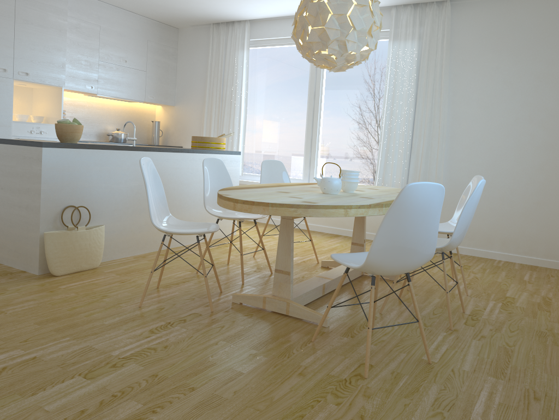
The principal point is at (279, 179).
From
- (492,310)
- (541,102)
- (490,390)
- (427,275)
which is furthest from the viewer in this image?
(541,102)

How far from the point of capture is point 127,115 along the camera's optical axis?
7.04 m

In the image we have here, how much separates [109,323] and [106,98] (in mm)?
4571

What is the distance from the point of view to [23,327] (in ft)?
8.23

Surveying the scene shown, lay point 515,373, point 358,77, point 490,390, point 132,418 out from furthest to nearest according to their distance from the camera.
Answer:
point 358,77, point 515,373, point 490,390, point 132,418

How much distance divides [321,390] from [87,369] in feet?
3.33

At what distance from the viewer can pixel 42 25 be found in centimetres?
519

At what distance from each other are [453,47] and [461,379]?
156 inches

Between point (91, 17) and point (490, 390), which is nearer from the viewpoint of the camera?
point (490, 390)

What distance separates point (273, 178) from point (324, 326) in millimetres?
2011

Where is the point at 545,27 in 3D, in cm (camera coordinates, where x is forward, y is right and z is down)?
(479, 264, -150)

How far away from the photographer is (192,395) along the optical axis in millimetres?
1936

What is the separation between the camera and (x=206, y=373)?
2128mm

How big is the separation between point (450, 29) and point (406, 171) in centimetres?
160

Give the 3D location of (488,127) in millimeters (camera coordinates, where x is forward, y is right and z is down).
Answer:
(5078, 2195, -549)

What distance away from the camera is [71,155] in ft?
11.8

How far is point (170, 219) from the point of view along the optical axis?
326cm

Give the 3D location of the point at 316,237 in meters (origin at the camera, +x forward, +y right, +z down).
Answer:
(5.67, 0.43, 0.68)

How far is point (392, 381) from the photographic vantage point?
216 centimetres

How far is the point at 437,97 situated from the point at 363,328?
129 inches

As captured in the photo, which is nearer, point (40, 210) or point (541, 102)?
point (40, 210)

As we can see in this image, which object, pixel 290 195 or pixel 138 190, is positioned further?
pixel 138 190

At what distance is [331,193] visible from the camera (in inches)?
127
